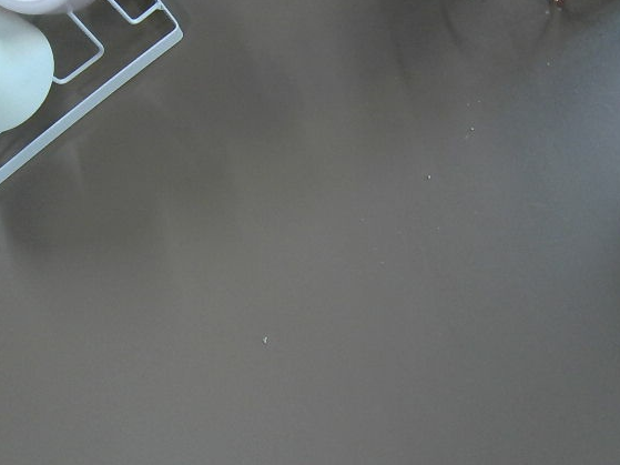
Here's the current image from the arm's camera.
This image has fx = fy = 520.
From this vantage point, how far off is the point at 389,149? 0.394 m
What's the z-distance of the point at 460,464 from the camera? 0.366 m
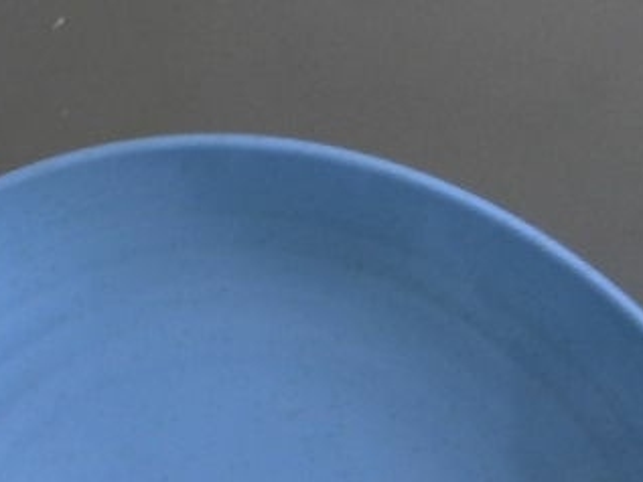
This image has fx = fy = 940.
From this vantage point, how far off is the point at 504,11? 0.205 m
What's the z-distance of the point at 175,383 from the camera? 0.207 m
